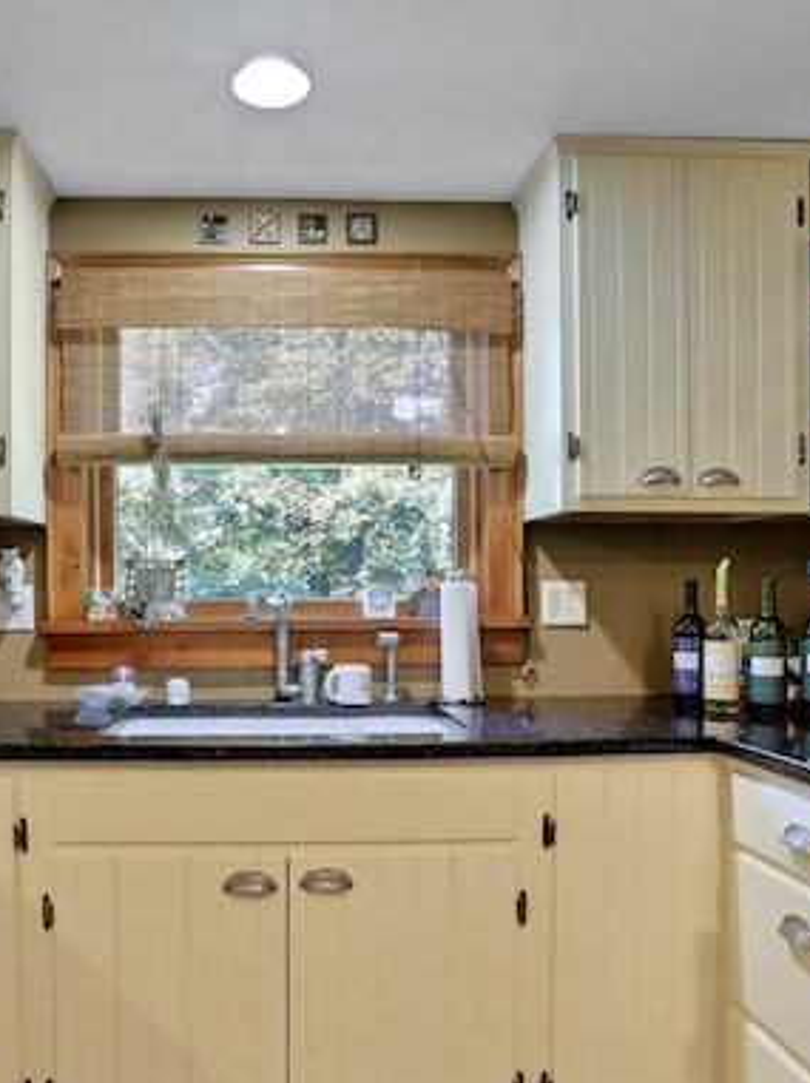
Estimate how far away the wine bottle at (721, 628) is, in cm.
197.5
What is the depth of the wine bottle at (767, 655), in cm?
199.6
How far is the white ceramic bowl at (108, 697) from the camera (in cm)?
200.0
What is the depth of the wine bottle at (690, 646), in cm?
214.1
